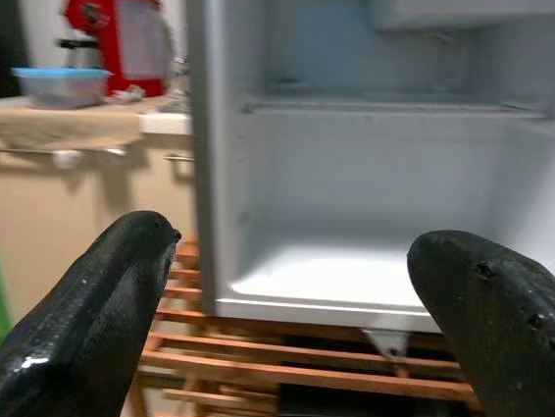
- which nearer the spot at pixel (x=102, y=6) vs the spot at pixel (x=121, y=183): the spot at pixel (x=121, y=183)
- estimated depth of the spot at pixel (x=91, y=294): 6.3cm
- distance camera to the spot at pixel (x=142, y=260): 8.0cm
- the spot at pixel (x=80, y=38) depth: 110.9cm
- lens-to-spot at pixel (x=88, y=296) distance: 6.3cm
